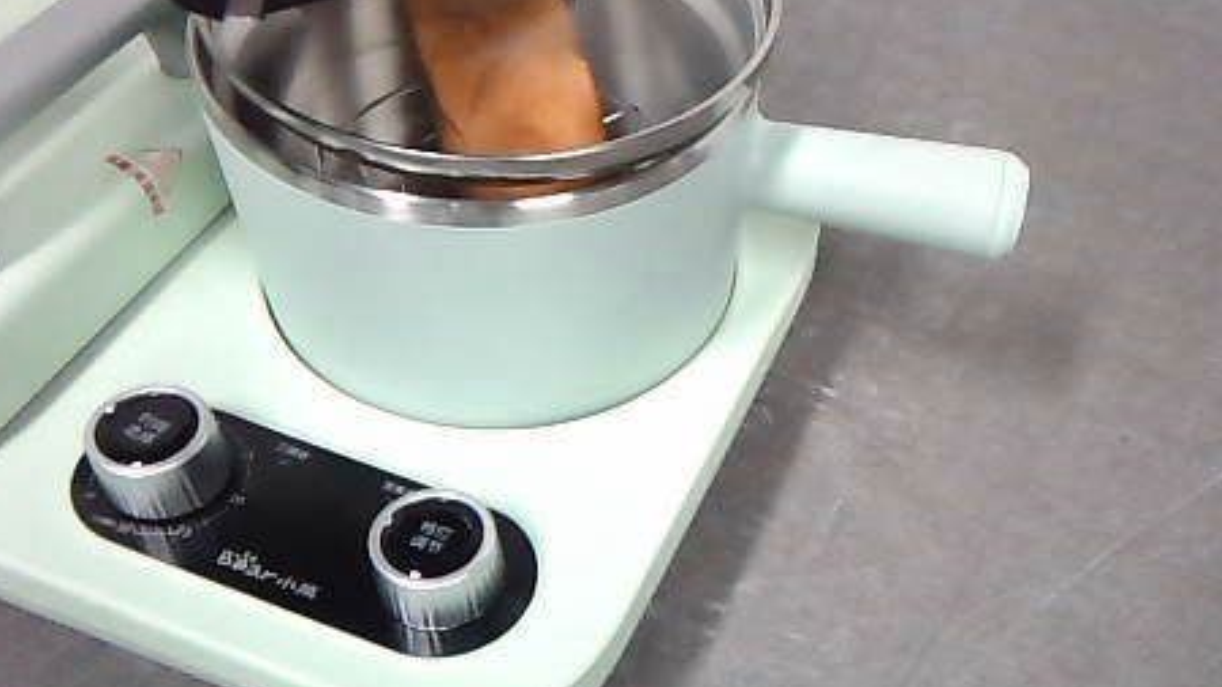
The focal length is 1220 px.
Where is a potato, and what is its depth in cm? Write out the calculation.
Pixel: (503, 63)
Opposite edges: (424, 77), (579, 46)
Apparent span = √((579 − 424)² + (77 − 46)²) = 158 px
Physical span ≈ 4.4 cm
Depth = focal length × physical span ÷ apparent span = 1220 × 4.4 ÷ 158 = 34.0 cm
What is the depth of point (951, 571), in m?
0.41
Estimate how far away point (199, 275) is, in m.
0.39
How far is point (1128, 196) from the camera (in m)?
0.54
